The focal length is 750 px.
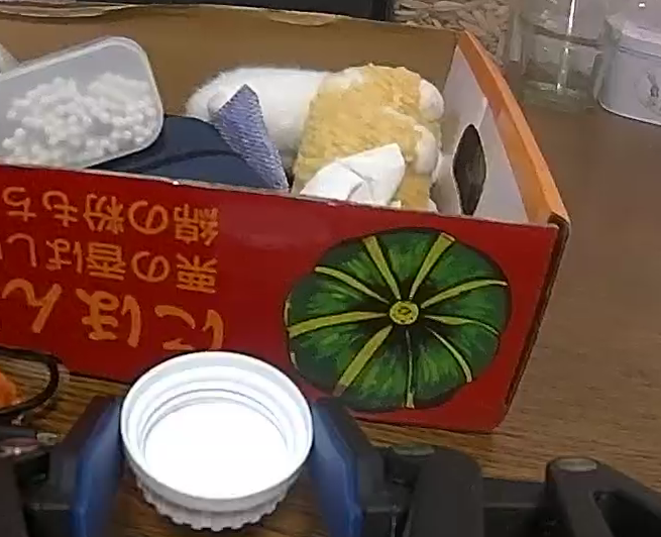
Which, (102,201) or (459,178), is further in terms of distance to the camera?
(459,178)

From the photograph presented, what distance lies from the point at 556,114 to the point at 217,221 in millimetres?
404

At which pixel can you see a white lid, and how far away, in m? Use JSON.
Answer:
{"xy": [216, 438], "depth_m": 0.146}

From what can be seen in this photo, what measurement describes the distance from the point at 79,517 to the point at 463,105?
0.946 ft

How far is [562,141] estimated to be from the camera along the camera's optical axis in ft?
1.546

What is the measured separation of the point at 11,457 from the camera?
95 millimetres

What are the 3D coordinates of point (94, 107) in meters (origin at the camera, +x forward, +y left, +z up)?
(0.269, 0.088, 0.061)

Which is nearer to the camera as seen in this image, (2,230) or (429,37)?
(2,230)

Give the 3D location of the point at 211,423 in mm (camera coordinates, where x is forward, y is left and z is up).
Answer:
(148, 24, -31)

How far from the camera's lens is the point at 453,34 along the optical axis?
0.384 metres

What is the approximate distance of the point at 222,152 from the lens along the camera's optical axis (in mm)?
283

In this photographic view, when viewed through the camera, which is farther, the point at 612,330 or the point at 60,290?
the point at 612,330

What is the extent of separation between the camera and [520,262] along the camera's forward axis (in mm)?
190

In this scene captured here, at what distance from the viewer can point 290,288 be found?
0.647ft

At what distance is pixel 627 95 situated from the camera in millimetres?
539

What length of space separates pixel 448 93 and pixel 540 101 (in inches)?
7.55

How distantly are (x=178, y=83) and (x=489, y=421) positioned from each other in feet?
0.885

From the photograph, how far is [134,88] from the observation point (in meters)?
0.272
